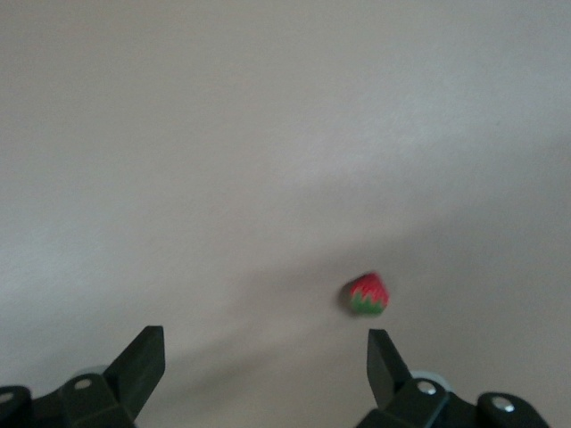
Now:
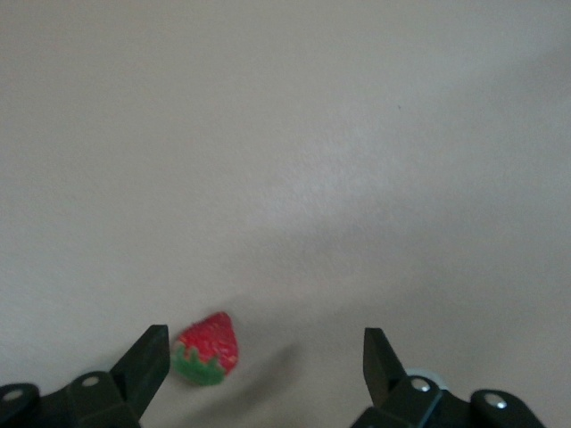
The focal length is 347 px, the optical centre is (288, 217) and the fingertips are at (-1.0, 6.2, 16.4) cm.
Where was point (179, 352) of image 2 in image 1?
[357, 298]
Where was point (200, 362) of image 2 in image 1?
[372, 302]
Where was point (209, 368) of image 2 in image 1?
[377, 306]
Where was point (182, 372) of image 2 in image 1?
[358, 309]
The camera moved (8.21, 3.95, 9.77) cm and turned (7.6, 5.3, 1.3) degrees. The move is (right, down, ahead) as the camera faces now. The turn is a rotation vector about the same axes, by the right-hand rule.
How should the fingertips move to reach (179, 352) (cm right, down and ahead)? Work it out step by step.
In image 1: (357, 298)
Lens distortion: small
With the camera's turn undone = (357, 298) rotated by (-7.6, -5.3, -1.3) degrees = (329, 346)
Disparity in x = 329 − 179 = 150 px
Pixels from centre = 329 − 288 = 41 px
Depth = (focal length × move right − pixels from centre × move ahead) / disparity = (347 × 8.21 − 41 × 9.77) / 150 = (2848.87 − 400.57) / 150 = 2448.3 / 150 = 16.3 cm
Right of the camera = (x − centre x) × depth / focal length = (179 − 288) × 16.3 / 347 = -5.1 cm
Down from the camera = (y − centre y) × depth / focal length = (352 − 217) × 16.3 / 347 = 6.3 cm
From the fingertips = (right, down, depth) − fingertips = (-5.1, 6.3, 16.3) − (-1.0, 6.2, 16.4) = (-4.1, 0.1, -0.1) cm
Would the fingertips close on that exact spot? maybe
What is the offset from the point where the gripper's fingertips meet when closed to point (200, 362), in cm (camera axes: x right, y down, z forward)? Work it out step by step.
In image 1: (372, 302)
Lens distortion: small
With the camera's turn undone = (372, 302) rotated by (-7.6, -5.3, -1.3) degrees = (344, 349)
Disparity in x = 344 − 200 = 144 px
Pixels from centre = 344 − 288 = 56 px
Depth = (focal length × move right − pixels from centre × move ahead) / disparity = (347 × 8.21 − 56 × 9.77) / 144 = (2848.87 − 547.12) / 144 = 2301.75 / 144 = 16.0 cm
Right of the camera = (x − centre x) × depth / focal length = (200 − 288) × 16.0 / 347 = -4.1 cm
Down from the camera = (y − centre y) × depth / focal length = (362 − 217) × 16.0 / 347 = 6.7 cm
From the fingertips = (right, down, depth) − fingertips = (-4.1, 6.7, 16.0) − (-1.0, 6.2, 16.4) = (-3.1, 0.5, -0.4) cm
Would the fingertips close on that exact spot? maybe
